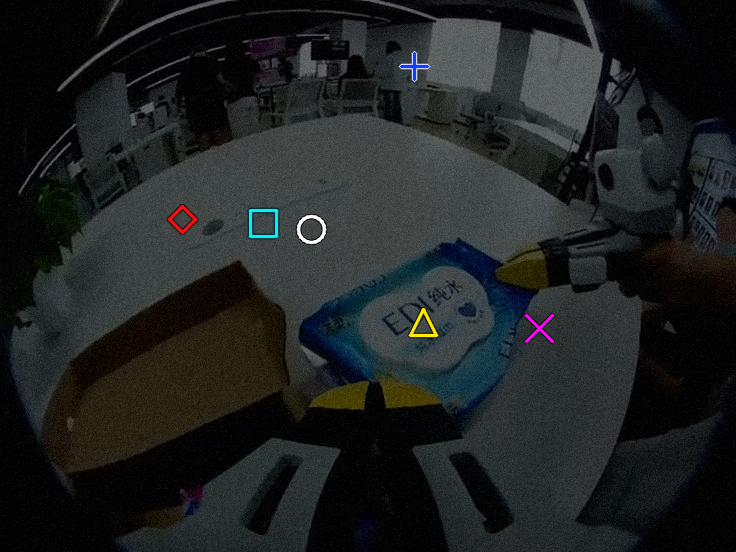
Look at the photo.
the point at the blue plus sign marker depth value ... 3756 mm
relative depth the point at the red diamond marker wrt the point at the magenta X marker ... 116 mm
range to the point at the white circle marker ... 324 mm
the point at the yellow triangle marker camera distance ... 159 mm
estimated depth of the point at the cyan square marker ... 332 mm
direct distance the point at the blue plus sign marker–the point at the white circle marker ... 5660 mm
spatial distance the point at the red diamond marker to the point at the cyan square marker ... 204 mm
